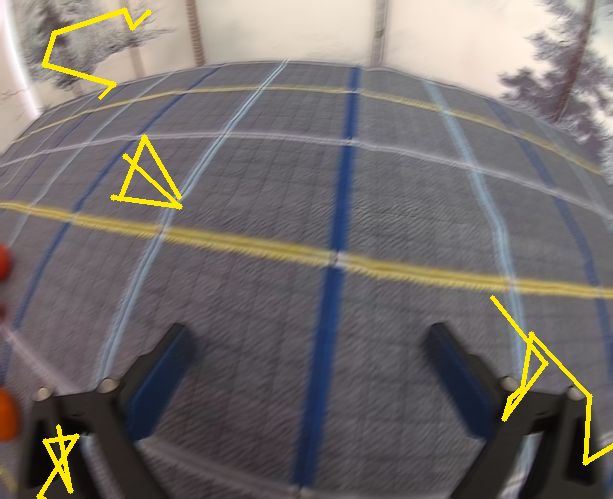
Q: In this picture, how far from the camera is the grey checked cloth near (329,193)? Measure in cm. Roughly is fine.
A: 18
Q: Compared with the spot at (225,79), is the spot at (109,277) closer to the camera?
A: Yes.
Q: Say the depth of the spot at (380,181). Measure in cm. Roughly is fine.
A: 18
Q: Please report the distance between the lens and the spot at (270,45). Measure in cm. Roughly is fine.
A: 57
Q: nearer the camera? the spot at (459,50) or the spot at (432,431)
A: spot at (432,431)
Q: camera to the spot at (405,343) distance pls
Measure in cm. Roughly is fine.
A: 12
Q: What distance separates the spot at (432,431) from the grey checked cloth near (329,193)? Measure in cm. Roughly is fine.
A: 15
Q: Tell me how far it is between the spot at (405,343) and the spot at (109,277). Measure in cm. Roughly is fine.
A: 18
